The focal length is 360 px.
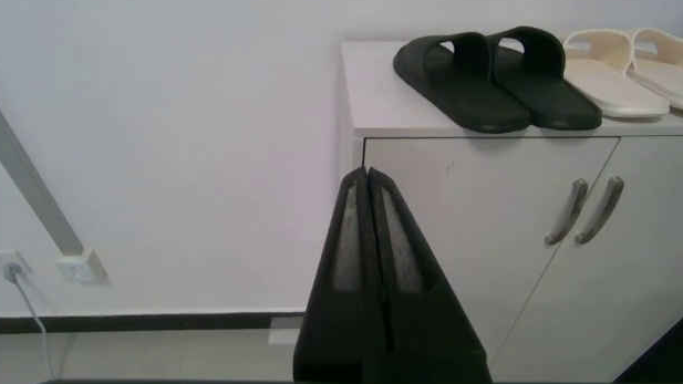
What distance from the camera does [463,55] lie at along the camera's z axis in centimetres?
39.0

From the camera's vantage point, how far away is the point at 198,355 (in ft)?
2.80

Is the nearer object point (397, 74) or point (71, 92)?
point (397, 74)

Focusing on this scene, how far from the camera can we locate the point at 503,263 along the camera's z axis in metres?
0.43

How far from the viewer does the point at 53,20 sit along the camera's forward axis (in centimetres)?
47.9

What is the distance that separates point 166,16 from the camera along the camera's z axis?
0.49 metres

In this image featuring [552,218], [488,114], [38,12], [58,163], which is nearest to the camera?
[488,114]

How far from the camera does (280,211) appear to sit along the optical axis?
69.2 centimetres

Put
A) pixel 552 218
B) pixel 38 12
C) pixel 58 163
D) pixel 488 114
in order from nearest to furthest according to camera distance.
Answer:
pixel 488 114 < pixel 552 218 < pixel 38 12 < pixel 58 163

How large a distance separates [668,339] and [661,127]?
0.47 meters

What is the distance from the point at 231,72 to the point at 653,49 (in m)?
0.53

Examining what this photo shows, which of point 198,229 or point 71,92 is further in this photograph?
point 198,229

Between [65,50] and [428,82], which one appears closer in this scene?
[428,82]

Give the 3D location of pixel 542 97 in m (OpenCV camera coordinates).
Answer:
(0.185, -0.087, 0.333)

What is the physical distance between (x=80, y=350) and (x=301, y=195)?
68.8cm

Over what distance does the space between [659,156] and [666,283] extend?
9.52 inches

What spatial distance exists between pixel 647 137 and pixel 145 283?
0.89m

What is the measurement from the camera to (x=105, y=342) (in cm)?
86.1

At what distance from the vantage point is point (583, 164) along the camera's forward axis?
34.7cm

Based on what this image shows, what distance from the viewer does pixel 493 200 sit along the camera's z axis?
1.189 feet

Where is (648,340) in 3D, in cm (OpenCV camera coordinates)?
(48.8, 23.6, 57.2)

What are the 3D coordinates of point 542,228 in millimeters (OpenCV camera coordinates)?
(220, 40, 395)
